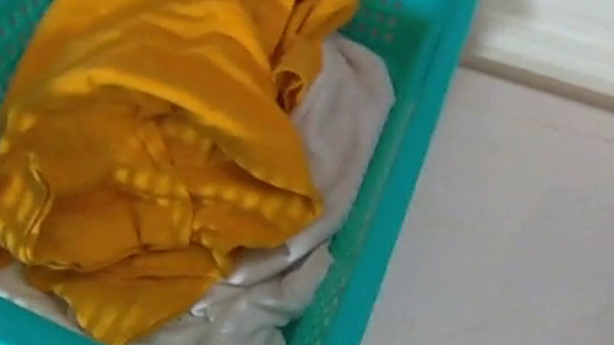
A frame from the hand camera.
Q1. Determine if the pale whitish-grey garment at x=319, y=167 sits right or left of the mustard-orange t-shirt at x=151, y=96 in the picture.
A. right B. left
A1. A.

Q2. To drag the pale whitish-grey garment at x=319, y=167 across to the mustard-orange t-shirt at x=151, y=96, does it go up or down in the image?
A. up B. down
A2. A.

